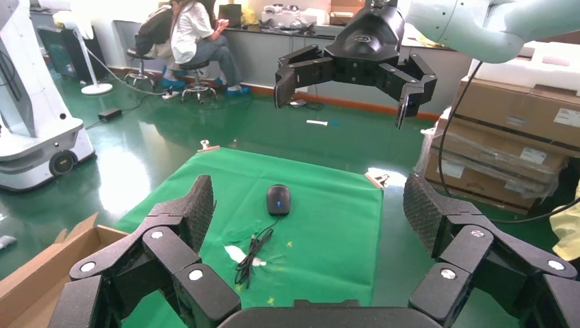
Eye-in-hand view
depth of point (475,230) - 10.4cm
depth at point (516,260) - 9.6cm
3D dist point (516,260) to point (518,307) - 1.6cm
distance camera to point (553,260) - 9.3cm
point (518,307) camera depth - 9.7cm
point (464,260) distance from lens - 9.0cm
